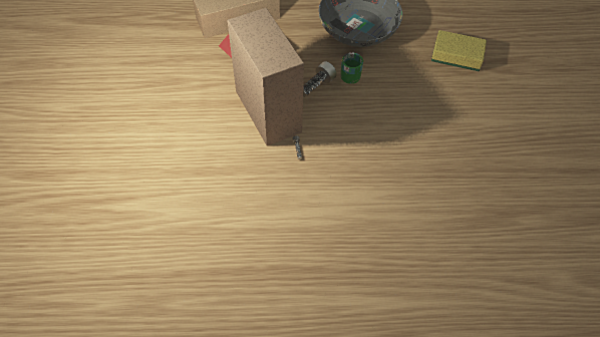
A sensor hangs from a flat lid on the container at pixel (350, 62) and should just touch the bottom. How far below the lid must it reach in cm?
4.1 centimeters
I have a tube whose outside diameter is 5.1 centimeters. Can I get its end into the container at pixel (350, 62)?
No
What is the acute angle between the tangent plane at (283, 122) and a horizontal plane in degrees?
90 degrees
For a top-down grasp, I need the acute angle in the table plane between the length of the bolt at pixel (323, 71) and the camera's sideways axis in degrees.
49 degrees
